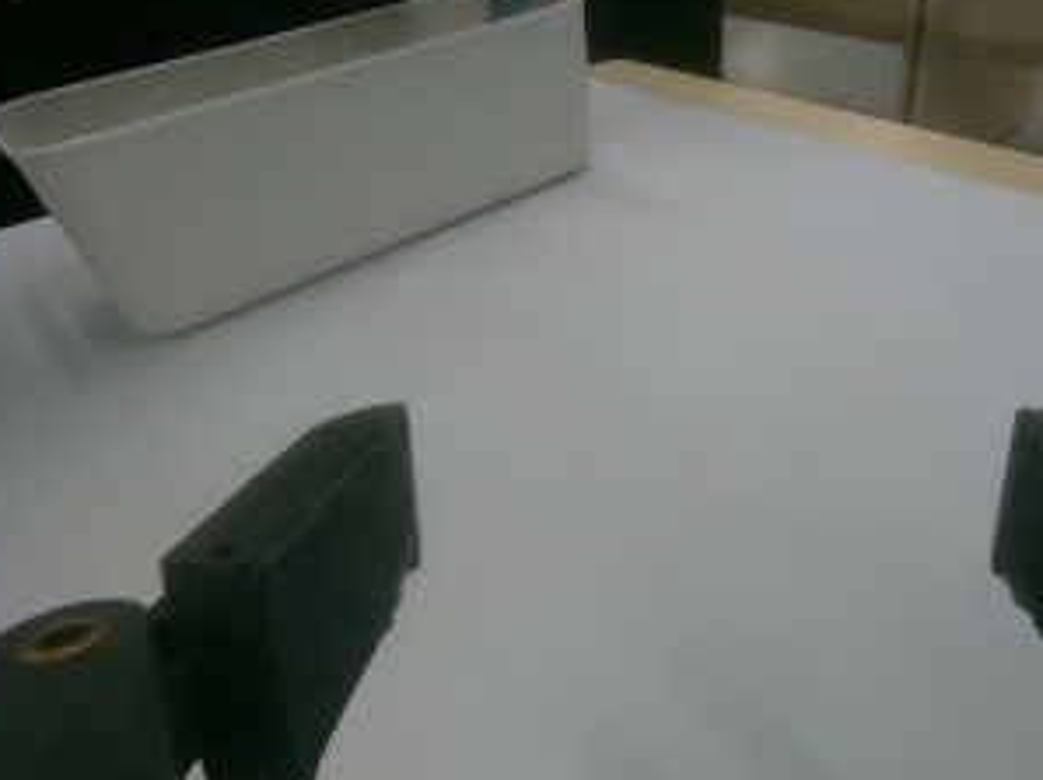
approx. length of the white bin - 0.257 meters.
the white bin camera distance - 0.333 meters.
